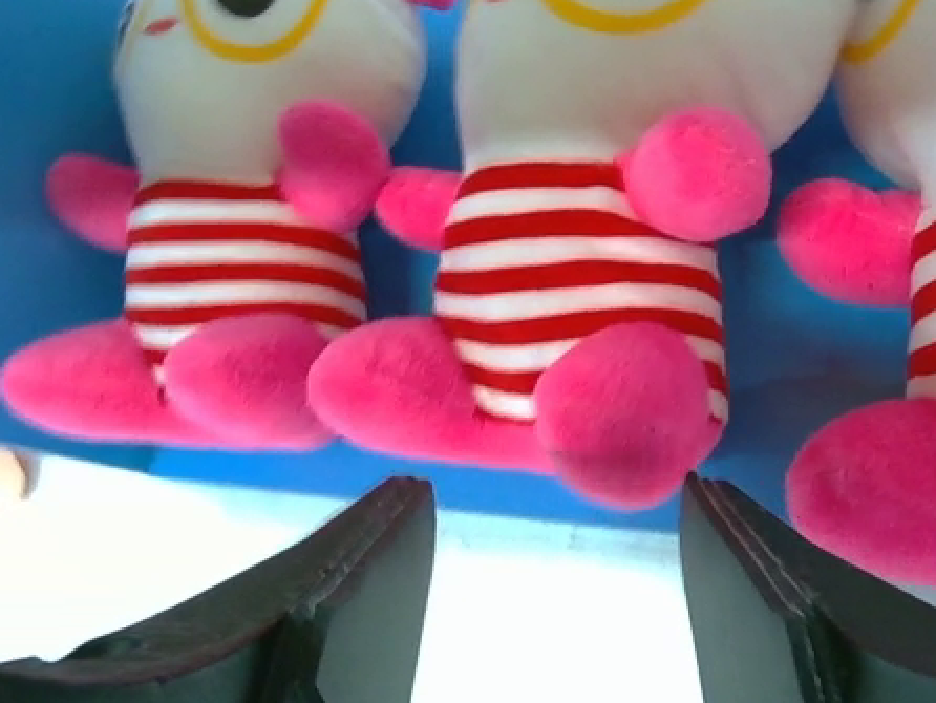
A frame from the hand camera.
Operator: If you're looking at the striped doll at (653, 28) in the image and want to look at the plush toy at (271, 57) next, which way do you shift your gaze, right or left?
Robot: Left.
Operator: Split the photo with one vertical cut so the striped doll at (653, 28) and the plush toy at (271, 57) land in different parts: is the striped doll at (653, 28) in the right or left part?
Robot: Right.
